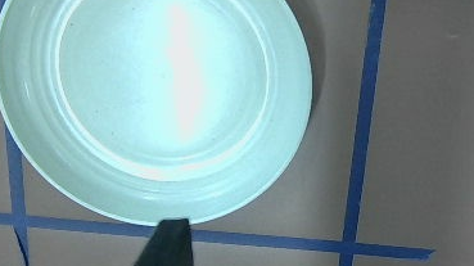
How much distance separates the camera from the plate @ (150, 57) (cm)? Number only. -> 38.9
Before approaching the plate @ (150, 57), how far must I move horizontally and vertically to be lined up (cm)? -> left 13.1, up 1.0
